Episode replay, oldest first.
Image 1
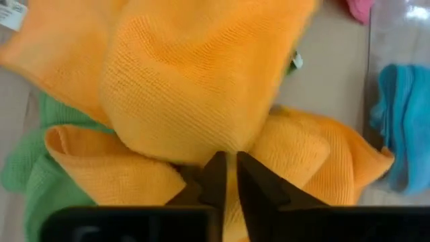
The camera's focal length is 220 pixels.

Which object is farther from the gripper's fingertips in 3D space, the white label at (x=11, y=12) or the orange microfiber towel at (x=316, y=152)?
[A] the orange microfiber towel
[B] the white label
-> [B] the white label
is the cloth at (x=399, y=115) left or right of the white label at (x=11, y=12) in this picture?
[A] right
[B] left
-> [A] right
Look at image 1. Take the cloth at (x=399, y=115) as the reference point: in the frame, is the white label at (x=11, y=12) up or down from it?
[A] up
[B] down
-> [A] up
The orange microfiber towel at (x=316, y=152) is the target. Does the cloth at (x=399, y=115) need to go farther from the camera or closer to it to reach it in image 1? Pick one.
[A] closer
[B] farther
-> [A] closer
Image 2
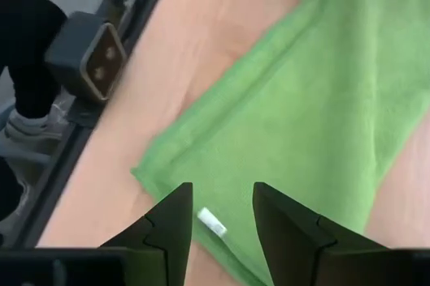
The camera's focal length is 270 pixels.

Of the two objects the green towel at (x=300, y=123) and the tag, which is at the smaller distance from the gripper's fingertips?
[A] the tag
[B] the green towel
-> [A] the tag
